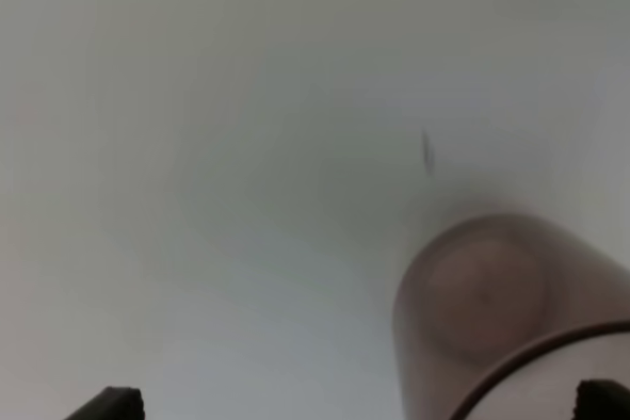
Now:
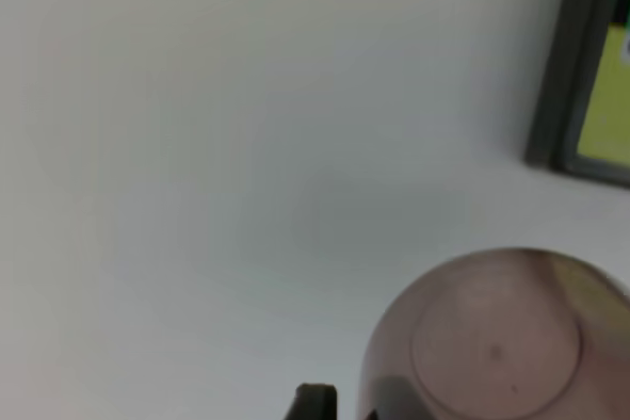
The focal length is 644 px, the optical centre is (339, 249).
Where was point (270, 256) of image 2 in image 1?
[210, 109]
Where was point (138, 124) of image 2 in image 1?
out of view
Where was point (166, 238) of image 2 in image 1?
[84, 94]
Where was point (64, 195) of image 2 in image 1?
out of view
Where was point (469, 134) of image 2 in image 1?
out of view
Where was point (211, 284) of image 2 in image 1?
[145, 147]
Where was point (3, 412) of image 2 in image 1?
out of view
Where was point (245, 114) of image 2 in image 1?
out of view
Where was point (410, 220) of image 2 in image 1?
[374, 51]
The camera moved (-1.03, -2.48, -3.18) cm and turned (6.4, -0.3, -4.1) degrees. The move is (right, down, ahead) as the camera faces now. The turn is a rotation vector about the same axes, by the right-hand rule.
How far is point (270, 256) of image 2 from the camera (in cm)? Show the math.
Match in image 1: (210, 109)
Lens distortion: small
With the camera's turn undone = (210, 109) rotated by (-6.4, 0.3, 4.1) degrees = (223, 174)
Disparity in y = 174 − 256 = -82 px
Pixels from centre = 174 − 249 = -75 px
Depth = (focal length × move down − pixels from centre × move ahead) / disparity = (644 × (-2.48) − (-75) × (-3.18)) / (-82) = (-1597.12 − 238.5) / (-82) = -1835.62 / (-82) = 22.4 cm
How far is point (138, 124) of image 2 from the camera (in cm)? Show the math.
Match in image 1: out of view, so can't triangulate
Estimated depth ≈ 21.7 cm
